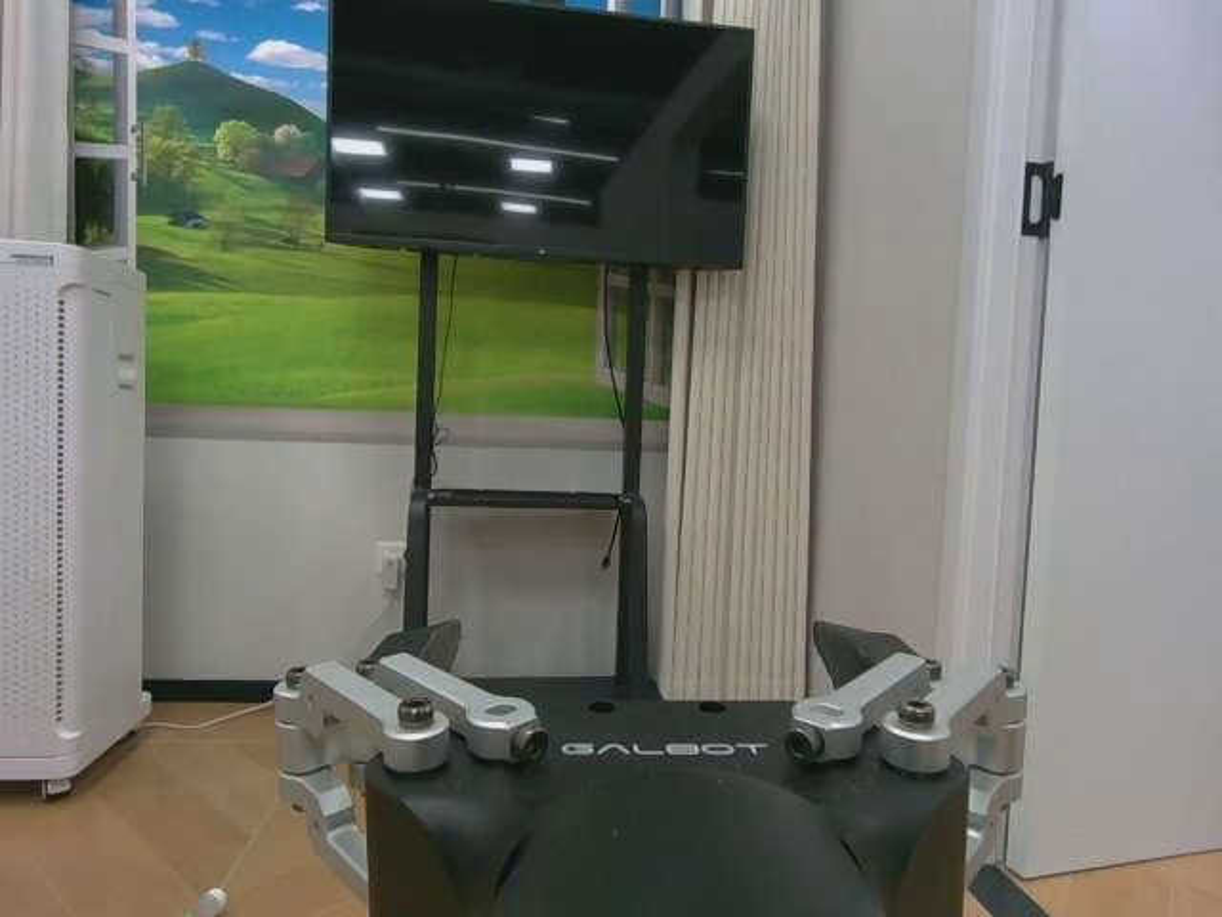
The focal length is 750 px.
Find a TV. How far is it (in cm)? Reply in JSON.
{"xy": [537, 128], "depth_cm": 168.1}
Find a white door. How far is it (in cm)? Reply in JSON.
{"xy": [1127, 440], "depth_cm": 131.6}
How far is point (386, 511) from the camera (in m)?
1.960
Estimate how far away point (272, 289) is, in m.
1.883
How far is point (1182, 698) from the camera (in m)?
1.366
